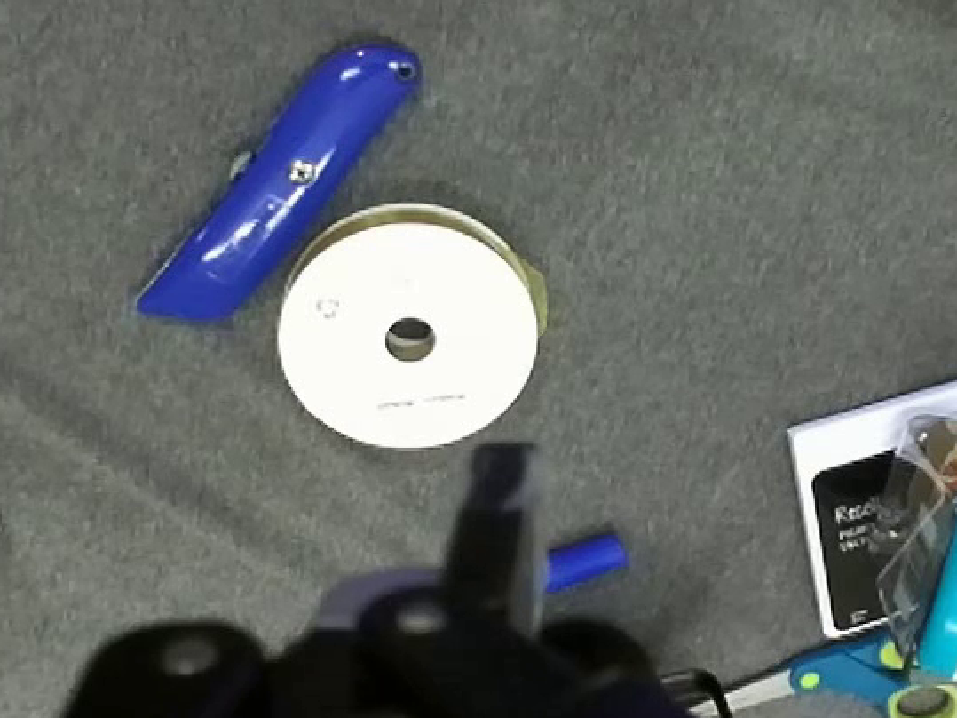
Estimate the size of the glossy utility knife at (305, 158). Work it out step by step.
Physical size ≈ 13.5 cm
Endpoints: (183, 319), (393, 44)
Size in pixels = sqrt((393 - 183)^2 + (319 - 44)^2) = 346 px
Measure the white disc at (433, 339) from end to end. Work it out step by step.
Physical size ≈ 10.1 cm
Endpoints: (281, 309), (533, 360)
Size in pixels = sqrt((533 - 281)^2 + (360 - 309)^2) = 257 px
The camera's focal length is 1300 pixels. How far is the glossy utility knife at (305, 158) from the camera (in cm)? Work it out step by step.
Depth = focal length * physical size / size in pixels = 1300 * 13.5 / 346 = 50.7 cm
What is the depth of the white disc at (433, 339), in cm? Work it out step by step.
Depth = focal length * physical size / size in pixels = 1300 * 10.1 / 257 = 51.1 cm
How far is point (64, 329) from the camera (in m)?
0.51
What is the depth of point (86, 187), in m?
0.48
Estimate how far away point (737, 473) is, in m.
0.61
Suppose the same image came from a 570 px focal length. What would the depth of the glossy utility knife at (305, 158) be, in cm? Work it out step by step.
Depth = focal length * physical size / size in pixels = 570 * 13.5 / 346 = 22.2 cm
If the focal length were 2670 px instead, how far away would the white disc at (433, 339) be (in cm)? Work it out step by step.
Depth = focal length * physical size / size in pixels = 2670 * 10.1 / 257 = 104.9 cm
